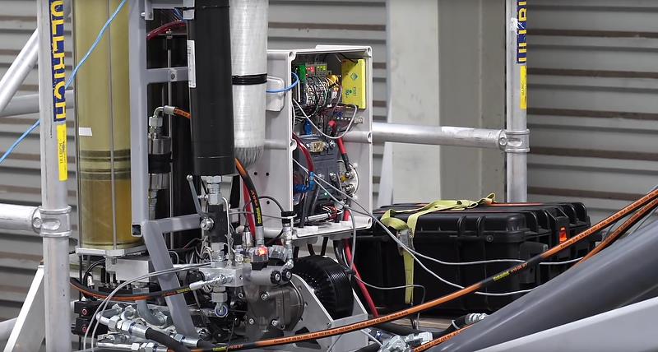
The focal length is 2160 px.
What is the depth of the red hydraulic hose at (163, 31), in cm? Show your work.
Edges: (146, 38), (183, 21)
Physical size ≈ 16.1 cm
Apparent size = sqrt((183 - 146)^2 + (38 - 21)^2) = 41 px
Depth = focal length * physical size / apparent size = 2160 * 16.1 / 41 = 848.2 cm
